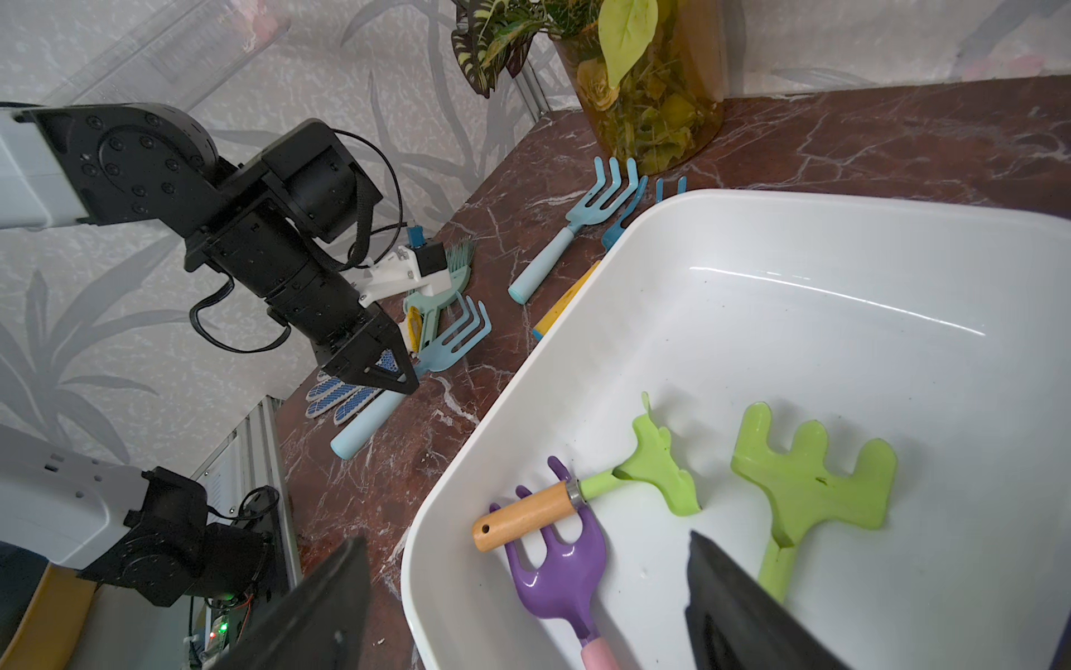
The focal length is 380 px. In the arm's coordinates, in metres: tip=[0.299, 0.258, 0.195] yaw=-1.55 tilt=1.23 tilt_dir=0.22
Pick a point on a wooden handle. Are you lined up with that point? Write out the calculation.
Wooden handle: pixel (544, 508)
Going straight down, the gripper lands at: (681, 629)
Error right in the image ≈ -0.073 m
Error up in the image ≈ 0.066 m
Image right, in the arm's axes = (cos(yaw), sin(yaw)) = (cos(-1.55), sin(-1.55)) = (0.021, -1.000)
Image up, in the arm's axes = (-sin(yaw), cos(yaw)) = (1.000, 0.021)
Move = error right · image right + error up · image up = -0.073 · (0.021, -1.000) + 0.066 · (1.000, 0.021) = (0.064, 0.074) m
Goal = tip + move = (0.299, 0.258) + (0.064, 0.074) = (0.363, 0.332) m
Distance to move = √(0.064² + 0.074²) = 0.098 m
Lined up (within 0.02 m)? 0.098 ≥ 0.02, so no
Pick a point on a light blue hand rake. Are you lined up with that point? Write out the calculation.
Light blue hand rake: pixel (589, 213)
Going straight down, the gripper lands at: (681, 629)
Error right in the image ≈ -0.007 m
Error up in the image ≈ 0.389 m
Image right, in the arm's axes = (cos(yaw), sin(yaw)) = (cos(-1.55), sin(-1.55)) = (0.021, -1.000)
Image up, in the arm's axes = (-sin(yaw), cos(yaw)) = (1.000, 0.021)
Move = error right · image right + error up · image up = -0.007 · (0.021, -1.000) + 0.389 · (1.000, 0.021) = (0.389, 0.015) m
Goal = tip + move = (0.299, 0.258) + (0.389, 0.015) = (0.688, 0.273) m
Distance to move = √(0.389² + 0.015²) = 0.389 m
Lined up (within 0.02 m)? 0.389 ≥ 0.02, so no
